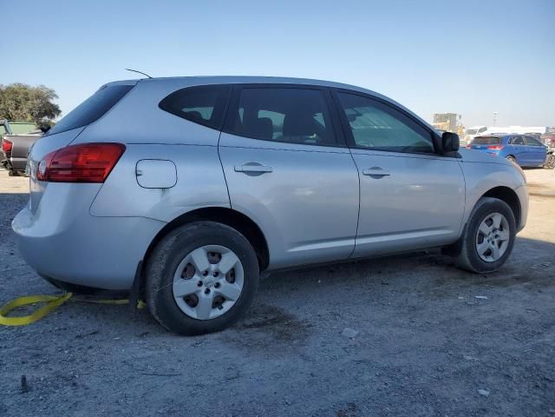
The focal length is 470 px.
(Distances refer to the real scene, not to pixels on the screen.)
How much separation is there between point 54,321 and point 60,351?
565mm

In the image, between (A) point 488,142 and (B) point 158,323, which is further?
(A) point 488,142

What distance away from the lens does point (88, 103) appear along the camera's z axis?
134 inches

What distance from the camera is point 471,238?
180 inches

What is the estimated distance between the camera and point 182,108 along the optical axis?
10.7ft

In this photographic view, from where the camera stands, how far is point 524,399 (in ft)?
8.11

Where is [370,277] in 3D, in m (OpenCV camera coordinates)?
(0.92, 0.68, 4.64)

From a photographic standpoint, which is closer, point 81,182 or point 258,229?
point 81,182

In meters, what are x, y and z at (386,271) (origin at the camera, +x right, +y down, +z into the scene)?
(1.12, 0.65, 4.85)

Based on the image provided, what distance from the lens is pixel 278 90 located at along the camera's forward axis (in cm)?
372

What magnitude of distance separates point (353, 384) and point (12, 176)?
46.7 ft

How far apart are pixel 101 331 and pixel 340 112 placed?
2498mm

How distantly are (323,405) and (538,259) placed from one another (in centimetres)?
414

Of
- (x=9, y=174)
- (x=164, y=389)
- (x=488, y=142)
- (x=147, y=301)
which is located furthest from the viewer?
(x=488, y=142)

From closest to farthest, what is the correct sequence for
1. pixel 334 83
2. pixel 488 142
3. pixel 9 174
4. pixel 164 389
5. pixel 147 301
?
pixel 164 389
pixel 147 301
pixel 334 83
pixel 9 174
pixel 488 142

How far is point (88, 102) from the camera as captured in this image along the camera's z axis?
136 inches

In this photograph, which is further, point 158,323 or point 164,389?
point 158,323

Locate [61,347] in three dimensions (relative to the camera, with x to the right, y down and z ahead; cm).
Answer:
(-140, 90, 303)

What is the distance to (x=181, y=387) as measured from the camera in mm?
2568

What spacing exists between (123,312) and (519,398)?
2.74 metres

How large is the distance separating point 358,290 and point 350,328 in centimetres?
90

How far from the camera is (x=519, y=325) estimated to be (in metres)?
3.47

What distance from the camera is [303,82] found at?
3.87 m
